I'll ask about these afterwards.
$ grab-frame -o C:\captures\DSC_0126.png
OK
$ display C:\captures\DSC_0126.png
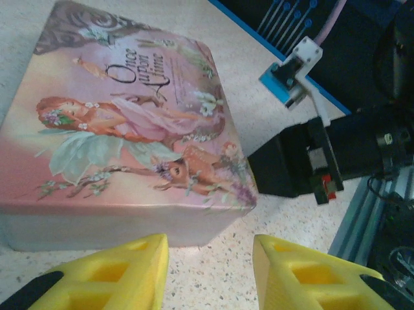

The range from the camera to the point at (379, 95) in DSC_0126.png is 59.2 cm.
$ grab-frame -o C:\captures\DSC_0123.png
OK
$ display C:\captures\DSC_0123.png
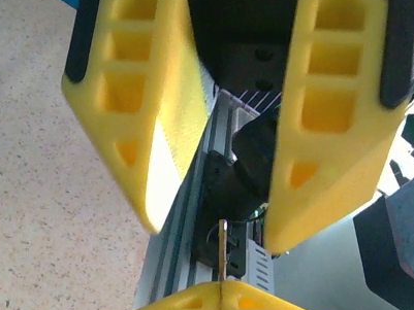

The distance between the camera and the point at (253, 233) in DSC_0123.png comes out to 53.9 cm.
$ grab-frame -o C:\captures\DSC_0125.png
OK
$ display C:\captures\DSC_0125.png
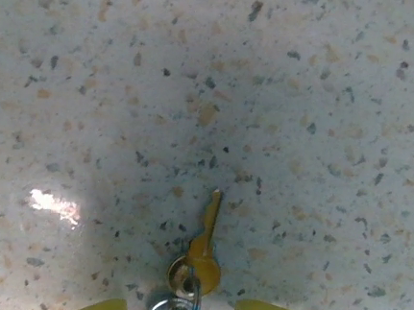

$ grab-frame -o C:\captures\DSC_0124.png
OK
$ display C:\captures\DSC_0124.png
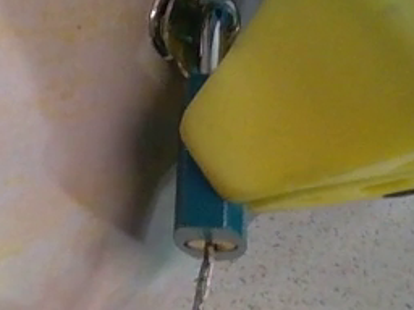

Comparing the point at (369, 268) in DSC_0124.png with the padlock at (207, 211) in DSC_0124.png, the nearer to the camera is the padlock at (207, 211) in DSC_0124.png.
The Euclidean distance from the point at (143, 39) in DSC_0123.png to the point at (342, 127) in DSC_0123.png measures 5.1 cm.
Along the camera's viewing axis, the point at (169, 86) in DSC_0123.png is 9.5 cm out.
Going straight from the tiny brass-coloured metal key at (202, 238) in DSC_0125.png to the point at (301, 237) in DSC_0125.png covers 2.5 cm.
